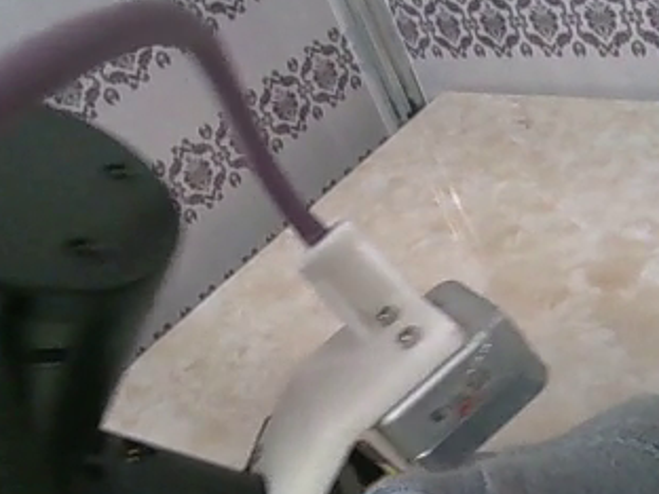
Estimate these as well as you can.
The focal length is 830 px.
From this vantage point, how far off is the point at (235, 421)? about 0.597 m
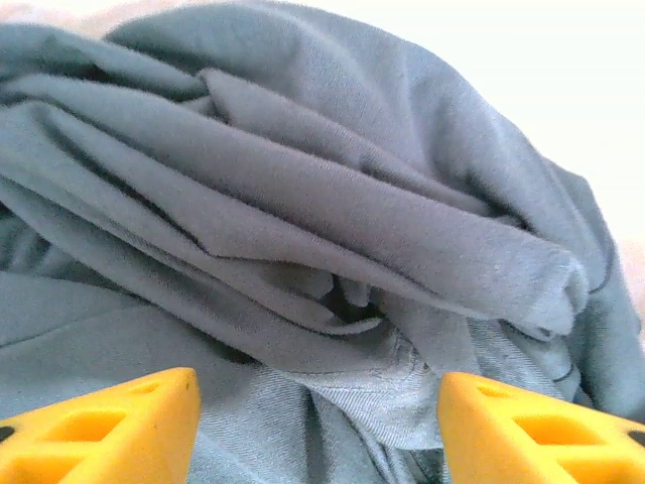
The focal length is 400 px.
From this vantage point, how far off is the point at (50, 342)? about 0.133 m
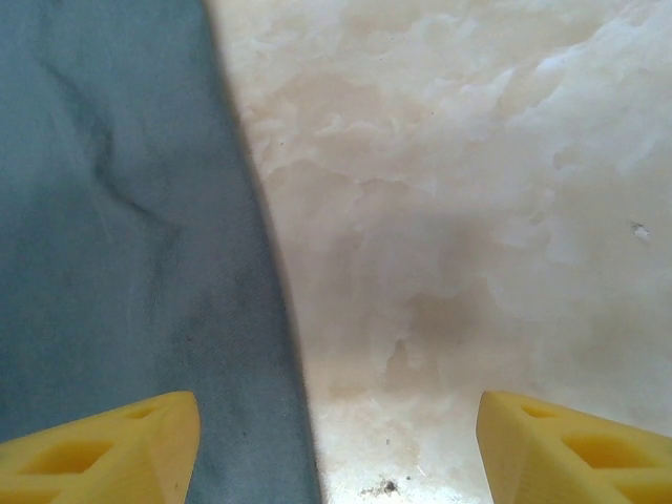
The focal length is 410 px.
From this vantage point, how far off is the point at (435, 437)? about 0.148 m
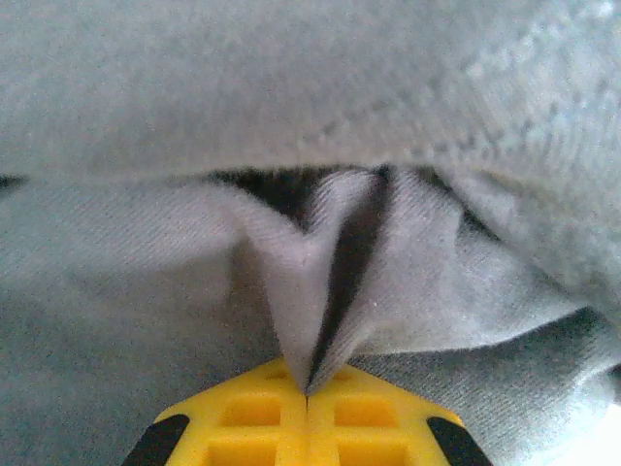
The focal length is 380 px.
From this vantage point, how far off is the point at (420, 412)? about 0.065 m
